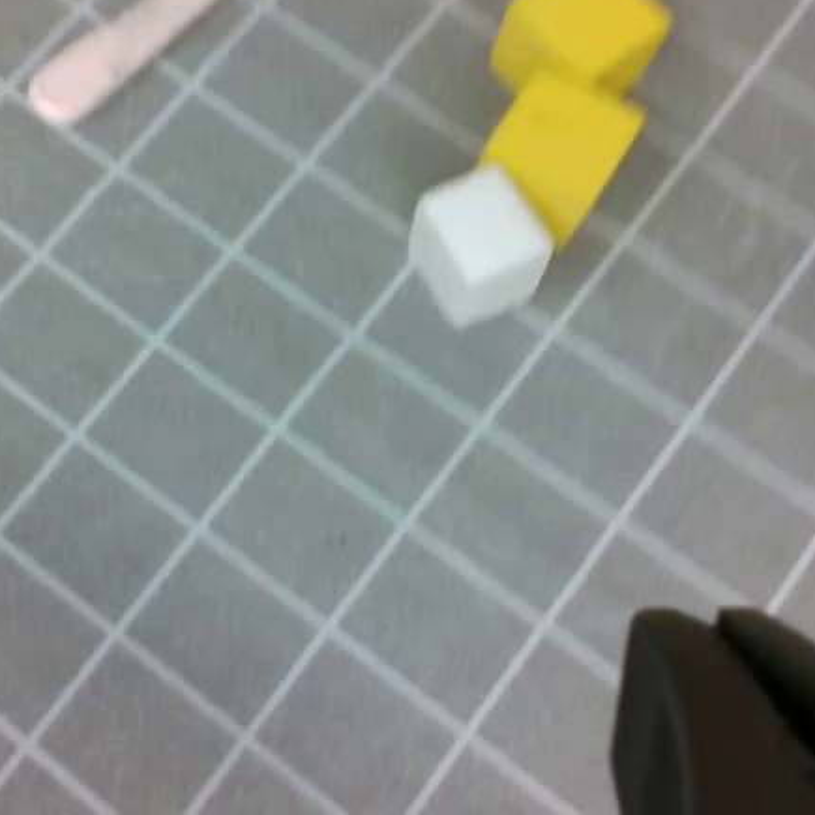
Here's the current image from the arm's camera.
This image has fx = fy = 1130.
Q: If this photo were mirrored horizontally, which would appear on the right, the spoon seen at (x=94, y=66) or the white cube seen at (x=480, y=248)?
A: the spoon
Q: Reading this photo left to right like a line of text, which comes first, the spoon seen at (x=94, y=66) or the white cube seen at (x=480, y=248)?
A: the spoon
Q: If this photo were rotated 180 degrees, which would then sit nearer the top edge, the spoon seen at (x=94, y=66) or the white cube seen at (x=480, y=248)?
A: the white cube
